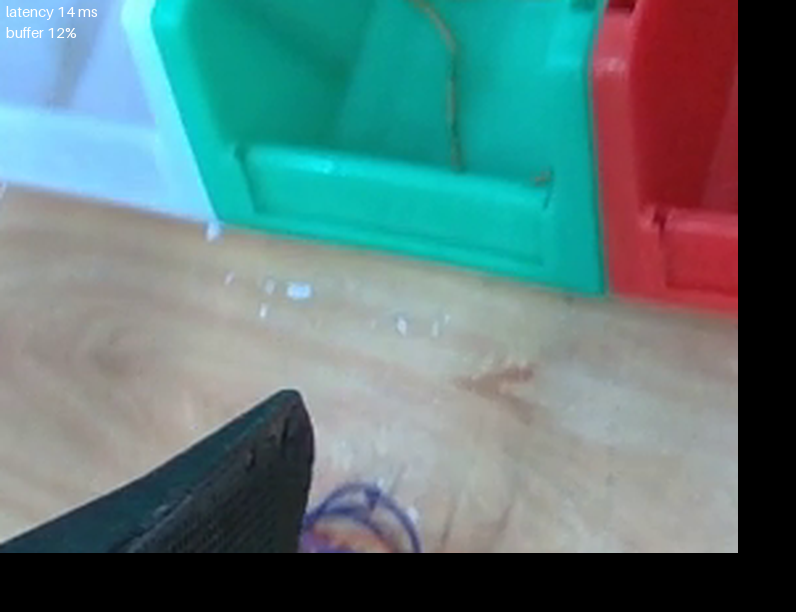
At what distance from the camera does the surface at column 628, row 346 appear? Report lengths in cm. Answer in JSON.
{"result_cm": 30.3}
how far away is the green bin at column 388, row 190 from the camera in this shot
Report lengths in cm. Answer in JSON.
{"result_cm": 30.0}
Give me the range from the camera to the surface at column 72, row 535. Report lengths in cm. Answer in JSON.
{"result_cm": 10.1}
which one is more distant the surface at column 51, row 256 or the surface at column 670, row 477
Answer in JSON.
{"result": "surface at column 51, row 256"}
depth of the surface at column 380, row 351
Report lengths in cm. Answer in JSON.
{"result_cm": 34.0}
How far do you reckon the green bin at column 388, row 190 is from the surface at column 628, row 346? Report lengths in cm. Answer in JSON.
{"result_cm": 7.7}
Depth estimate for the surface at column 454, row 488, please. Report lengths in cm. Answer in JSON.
{"result_cm": 31.8}
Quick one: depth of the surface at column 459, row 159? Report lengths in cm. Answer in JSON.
{"result_cm": 33.8}
